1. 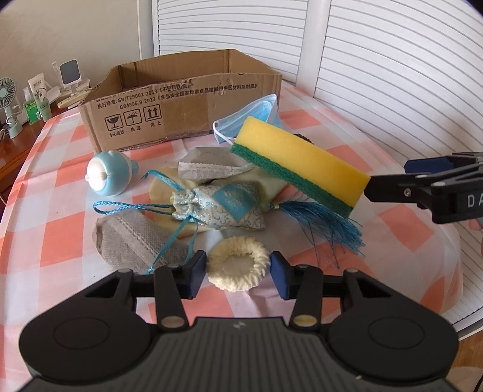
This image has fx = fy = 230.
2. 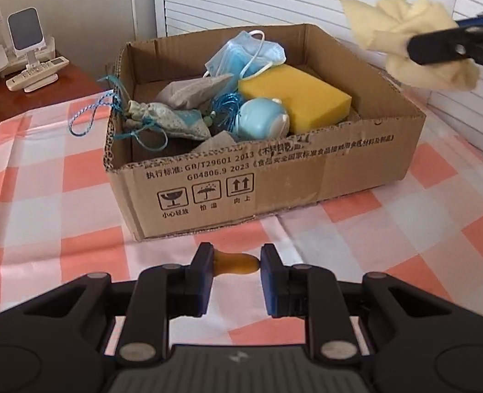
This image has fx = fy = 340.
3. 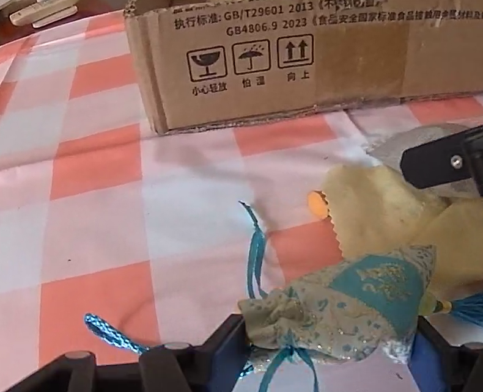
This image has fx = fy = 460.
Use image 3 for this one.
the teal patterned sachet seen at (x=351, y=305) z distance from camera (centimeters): 12.4
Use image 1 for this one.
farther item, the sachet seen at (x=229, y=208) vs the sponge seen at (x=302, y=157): sachet
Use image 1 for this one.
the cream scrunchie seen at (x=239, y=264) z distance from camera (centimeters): 15.4
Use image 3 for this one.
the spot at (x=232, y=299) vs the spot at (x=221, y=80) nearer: spot at (x=232, y=299)
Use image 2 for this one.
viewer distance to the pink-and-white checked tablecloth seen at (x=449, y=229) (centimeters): 26.9
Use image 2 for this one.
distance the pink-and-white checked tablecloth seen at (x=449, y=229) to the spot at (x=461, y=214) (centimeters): 2.7
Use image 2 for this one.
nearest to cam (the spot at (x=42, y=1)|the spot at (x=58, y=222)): spot at (x=58, y=222)
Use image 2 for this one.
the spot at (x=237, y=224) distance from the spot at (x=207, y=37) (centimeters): 25.7
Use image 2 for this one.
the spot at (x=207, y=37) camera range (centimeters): 39.9
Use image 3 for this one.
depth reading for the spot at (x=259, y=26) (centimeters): 22.8
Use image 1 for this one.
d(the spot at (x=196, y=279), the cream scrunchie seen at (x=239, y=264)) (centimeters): 4.7
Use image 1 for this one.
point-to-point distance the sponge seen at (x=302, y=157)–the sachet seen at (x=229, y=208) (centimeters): 6.6
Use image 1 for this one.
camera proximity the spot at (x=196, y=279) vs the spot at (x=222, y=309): spot at (x=196, y=279)
